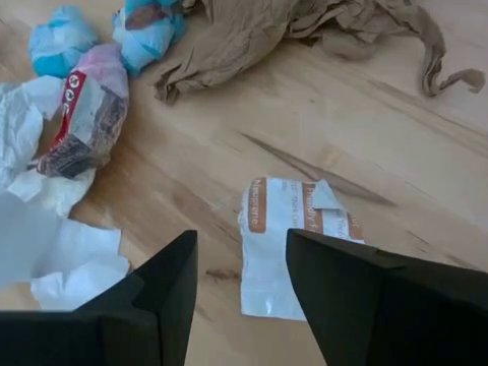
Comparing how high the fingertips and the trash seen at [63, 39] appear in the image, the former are lower.
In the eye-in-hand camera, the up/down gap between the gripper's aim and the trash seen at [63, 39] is 0.072 metres up.
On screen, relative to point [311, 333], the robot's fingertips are higher.
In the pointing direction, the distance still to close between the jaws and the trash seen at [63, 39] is 0.172 metres.
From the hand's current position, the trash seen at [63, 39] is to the left.
